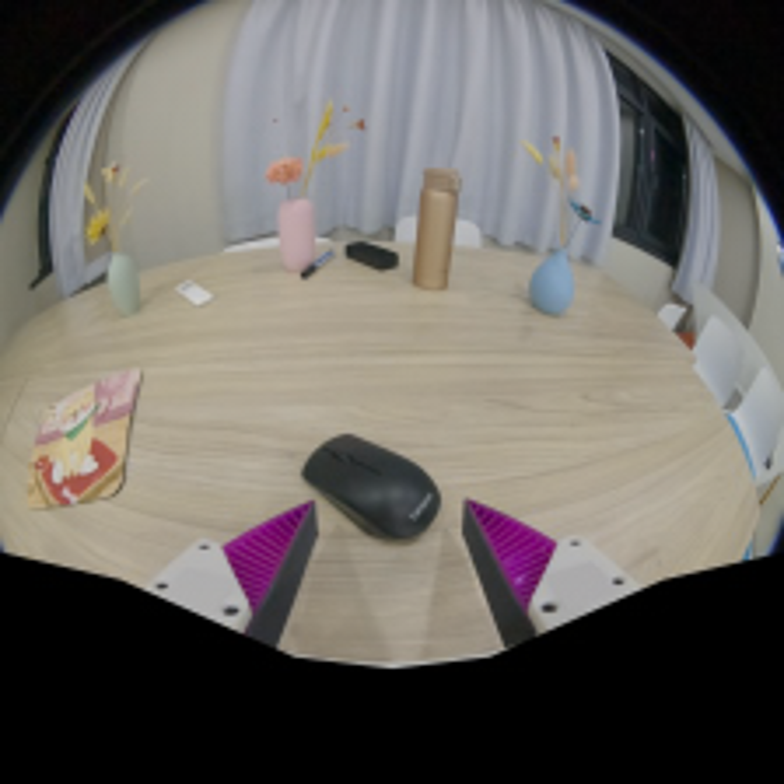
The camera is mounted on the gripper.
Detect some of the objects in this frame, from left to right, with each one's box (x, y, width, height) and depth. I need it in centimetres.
- white card: [147, 539, 105, 91]; 7.0 cm
- white card: [175, 280, 39, 24]; 48.5 cm
- pink vase: [276, 200, 39, 73]; 47.6 cm
- black computer mouse: [301, 434, 140, 105]; 19.9 cm
- black case: [346, 242, 53, 28]; 58.0 cm
- white chair: [396, 217, 87, 31]; 108.7 cm
- brown bottle: [413, 168, 49, 122]; 39.4 cm
- blue vase: [528, 248, 46, 67]; 45.6 cm
- white card: [528, 536, 112, 98]; 7.0 cm

